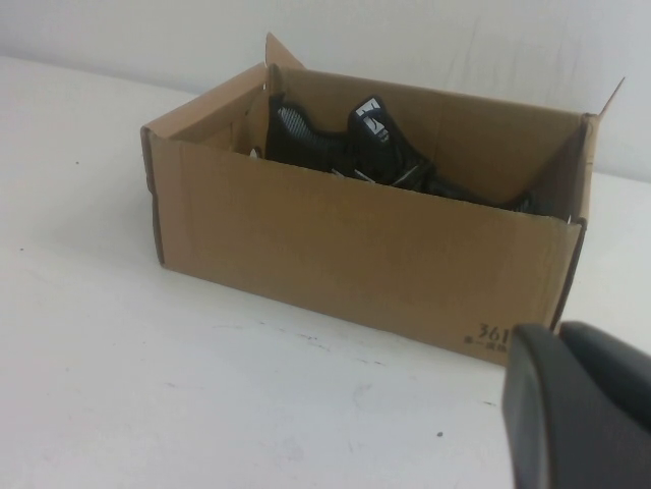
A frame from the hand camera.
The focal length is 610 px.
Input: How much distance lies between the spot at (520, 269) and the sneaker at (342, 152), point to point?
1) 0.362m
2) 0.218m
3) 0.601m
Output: 2
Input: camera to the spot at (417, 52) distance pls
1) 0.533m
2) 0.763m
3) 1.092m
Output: 2
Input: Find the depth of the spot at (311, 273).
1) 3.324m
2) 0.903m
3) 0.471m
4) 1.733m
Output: 3
